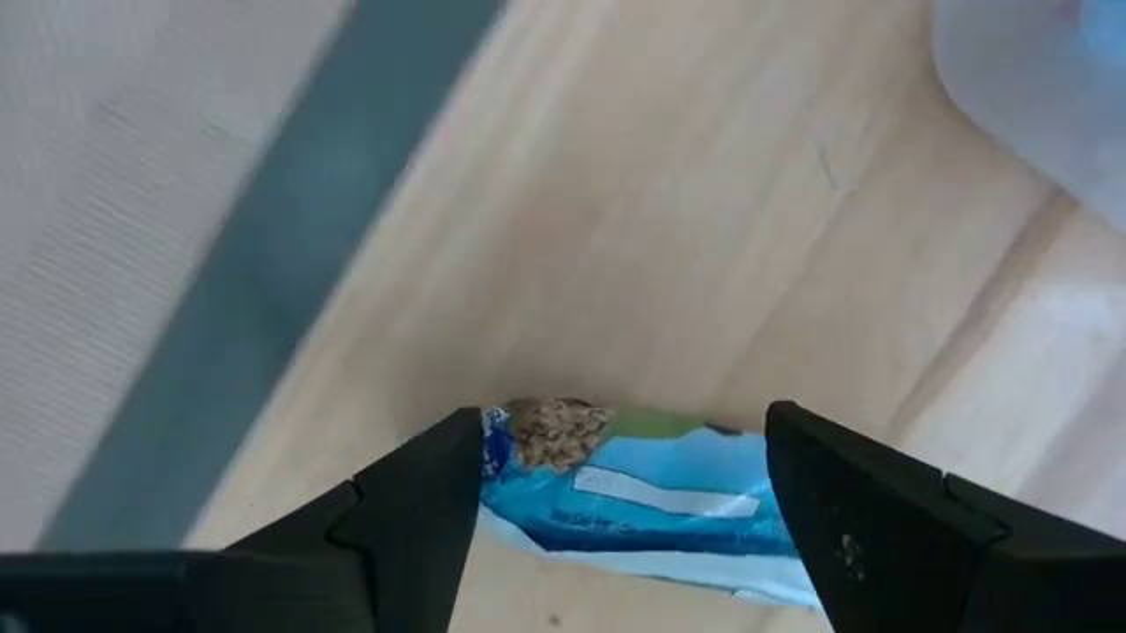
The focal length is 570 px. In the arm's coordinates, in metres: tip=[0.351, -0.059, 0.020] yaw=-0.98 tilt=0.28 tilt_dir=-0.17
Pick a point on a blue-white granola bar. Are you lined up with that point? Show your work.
Blue-white granola bar: at (634, 502)
Spot straight below the gripper: (585, 383)
Gap right in the picture ≈ 0.007 m
Gap up in the picture ≈ -0.023 m
Picture right, in the arm's axes = (cos(yaw), sin(yaw)) = (cos(-0.98), sin(-0.98)) = (0.557, -0.830)
Picture up, in the arm's axes = (-sin(yaw), cos(yaw)) = (0.830, 0.557)
Move = gap right × picture right + gap up × picture up = 0.007 × (0.557, -0.830) + (-0.023) × (0.830, 0.557) = (-0.015, -0.019) m
Goal = tip + move = (0.351, -0.059) + (-0.015, -0.019) = (0.336, -0.078) m
Length of the move = √((-0.015)² + (-0.019)²) = 0.024 m
Lined up (within 0.02 m)? 0.024 ≥ 0.02, so no
